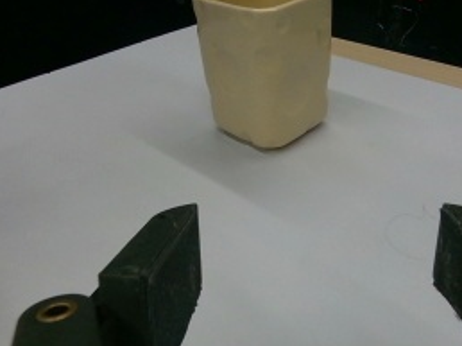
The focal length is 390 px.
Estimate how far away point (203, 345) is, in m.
0.19
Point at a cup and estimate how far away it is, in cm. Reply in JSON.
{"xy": [264, 29], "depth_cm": 24.7}
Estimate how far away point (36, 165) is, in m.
0.32
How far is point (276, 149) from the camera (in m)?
0.32
